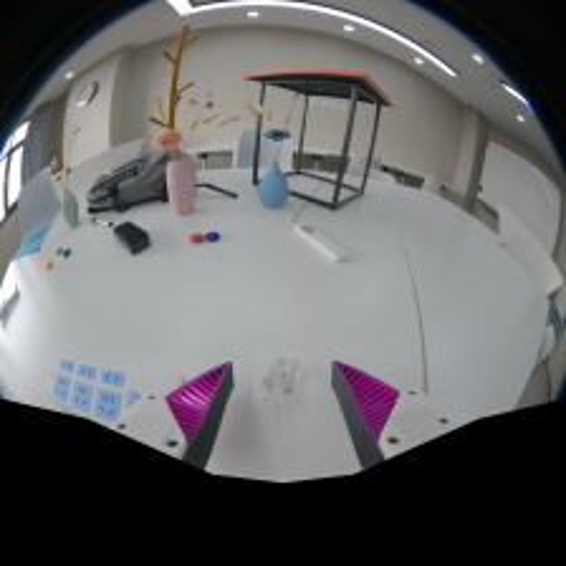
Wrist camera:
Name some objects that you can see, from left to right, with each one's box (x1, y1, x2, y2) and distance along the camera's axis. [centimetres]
1. gray backpack: [86, 149, 172, 212], 55.9 cm
2. black power adapter: [114, 222, 149, 255], 38.8 cm
3. pink vase: [167, 159, 195, 215], 47.6 cm
4. blue vase: [258, 162, 288, 207], 56.8 cm
5. white power strip: [296, 225, 349, 263], 47.7 cm

